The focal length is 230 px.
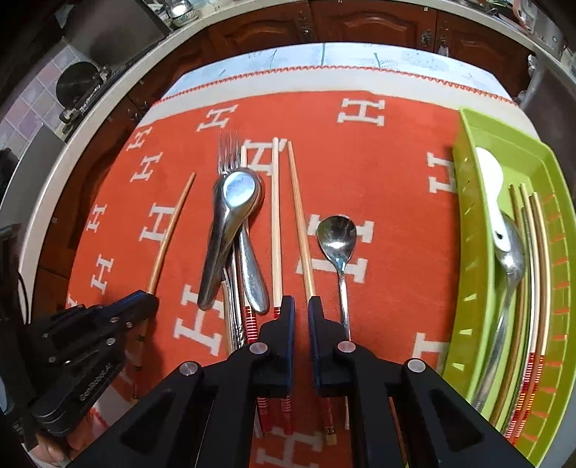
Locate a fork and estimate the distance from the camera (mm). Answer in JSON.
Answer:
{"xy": [228, 158], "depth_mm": 207}

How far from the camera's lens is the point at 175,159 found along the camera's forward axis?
0.785ft

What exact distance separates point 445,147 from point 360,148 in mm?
84

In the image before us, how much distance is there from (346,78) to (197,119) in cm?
20.2

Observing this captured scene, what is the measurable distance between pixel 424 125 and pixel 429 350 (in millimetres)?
199

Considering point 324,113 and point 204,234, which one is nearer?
point 204,234

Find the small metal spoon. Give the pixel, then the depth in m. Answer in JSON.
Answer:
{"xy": [336, 238], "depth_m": 0.145}

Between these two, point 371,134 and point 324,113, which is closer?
point 371,134

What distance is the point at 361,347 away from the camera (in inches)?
2.97

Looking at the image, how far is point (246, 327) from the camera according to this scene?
14.2 cm

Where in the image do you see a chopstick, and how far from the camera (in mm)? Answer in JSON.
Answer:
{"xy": [300, 224], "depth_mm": 162}

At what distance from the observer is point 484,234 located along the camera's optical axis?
90 millimetres

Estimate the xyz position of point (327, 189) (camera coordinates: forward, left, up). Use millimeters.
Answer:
(170, -30, 34)

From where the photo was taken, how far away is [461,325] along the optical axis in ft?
0.319

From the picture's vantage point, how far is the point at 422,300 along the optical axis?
0.123 meters

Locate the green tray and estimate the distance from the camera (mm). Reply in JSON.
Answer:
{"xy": [469, 253], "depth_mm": 109}

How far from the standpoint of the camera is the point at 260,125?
0.221 metres

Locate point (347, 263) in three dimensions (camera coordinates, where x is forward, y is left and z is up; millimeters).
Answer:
(145, -39, -19)

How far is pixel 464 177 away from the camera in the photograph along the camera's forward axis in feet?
0.418

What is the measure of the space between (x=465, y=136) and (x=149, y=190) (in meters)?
0.317
